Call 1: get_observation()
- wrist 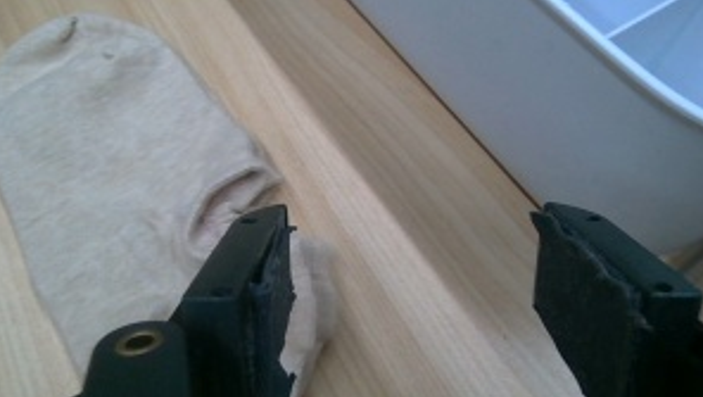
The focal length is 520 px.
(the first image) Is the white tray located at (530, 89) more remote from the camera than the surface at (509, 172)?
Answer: Nope
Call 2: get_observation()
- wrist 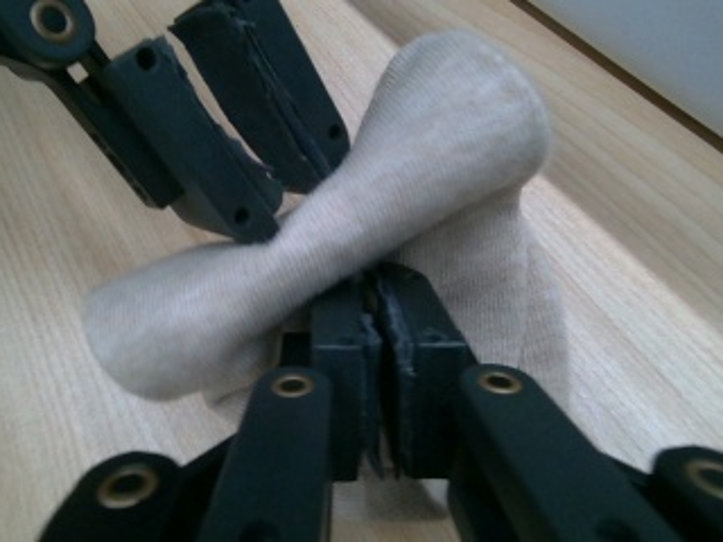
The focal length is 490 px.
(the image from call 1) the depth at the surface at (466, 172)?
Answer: 19.2 centimetres
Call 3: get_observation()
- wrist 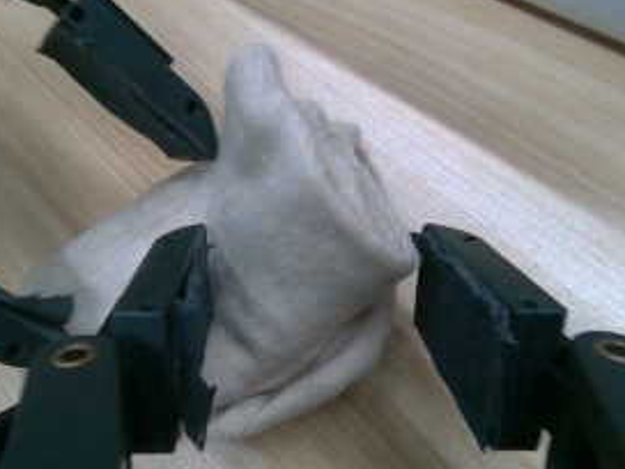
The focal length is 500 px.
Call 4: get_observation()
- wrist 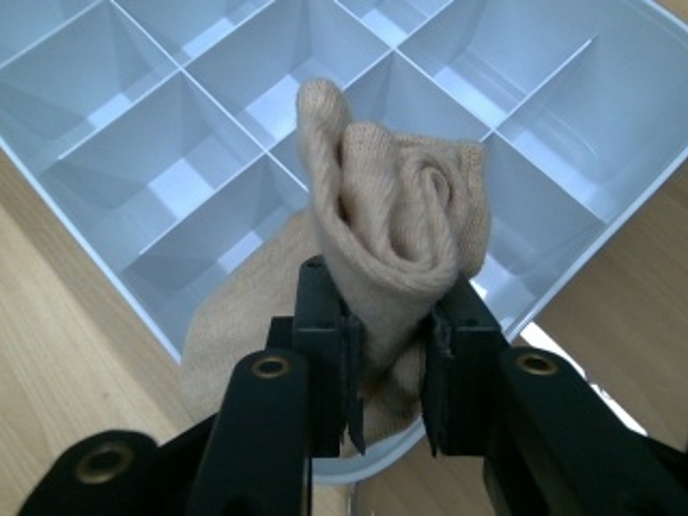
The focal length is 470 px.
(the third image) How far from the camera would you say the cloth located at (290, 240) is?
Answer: 7.4 centimetres
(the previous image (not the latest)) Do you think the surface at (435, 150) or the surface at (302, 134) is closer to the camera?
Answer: The surface at (302, 134)
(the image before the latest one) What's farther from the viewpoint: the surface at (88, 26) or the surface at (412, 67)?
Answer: The surface at (412, 67)
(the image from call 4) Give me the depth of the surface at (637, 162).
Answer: 24.1 centimetres
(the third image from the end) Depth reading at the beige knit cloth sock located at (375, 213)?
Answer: 7.6 centimetres
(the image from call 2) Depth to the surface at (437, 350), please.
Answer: 6.1 centimetres
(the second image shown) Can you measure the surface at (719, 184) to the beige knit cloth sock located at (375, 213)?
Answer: 11.9 centimetres
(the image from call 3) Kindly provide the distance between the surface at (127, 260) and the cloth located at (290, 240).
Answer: 4.0 centimetres
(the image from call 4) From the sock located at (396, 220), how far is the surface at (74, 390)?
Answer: 21.9 centimetres
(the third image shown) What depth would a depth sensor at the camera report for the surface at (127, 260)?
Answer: 9.6 centimetres
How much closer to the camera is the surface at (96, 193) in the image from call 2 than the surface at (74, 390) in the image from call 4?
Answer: 8.7 centimetres
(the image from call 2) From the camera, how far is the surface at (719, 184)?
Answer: 14.3 centimetres
